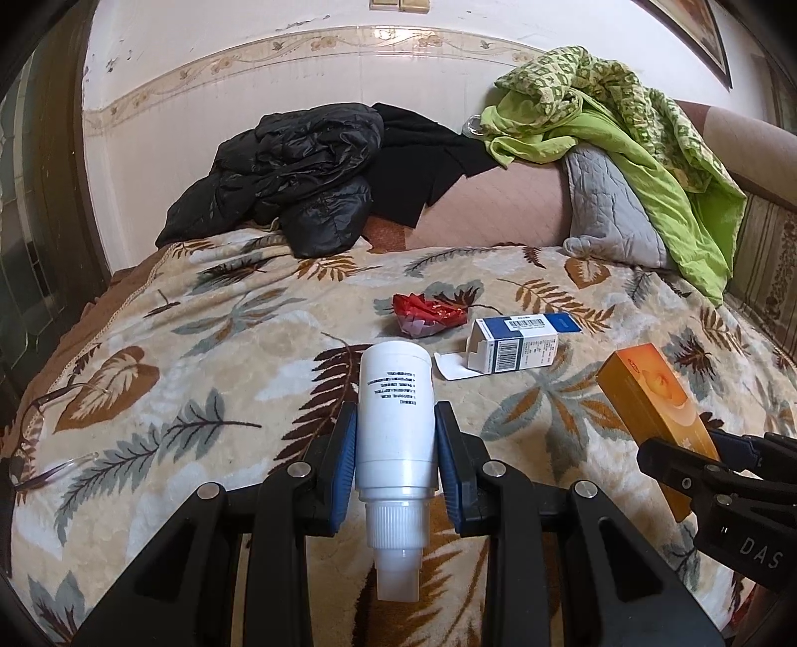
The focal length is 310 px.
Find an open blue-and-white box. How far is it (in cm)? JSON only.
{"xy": [521, 344], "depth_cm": 26.2}
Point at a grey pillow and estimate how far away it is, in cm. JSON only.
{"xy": [613, 214], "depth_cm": 48.2}
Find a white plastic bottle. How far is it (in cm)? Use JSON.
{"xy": [396, 408], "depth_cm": 10.3}
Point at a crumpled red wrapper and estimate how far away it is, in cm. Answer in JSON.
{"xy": [429, 314], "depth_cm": 30.7}
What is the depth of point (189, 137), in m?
0.597
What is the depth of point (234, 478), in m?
0.175
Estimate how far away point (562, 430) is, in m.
0.213
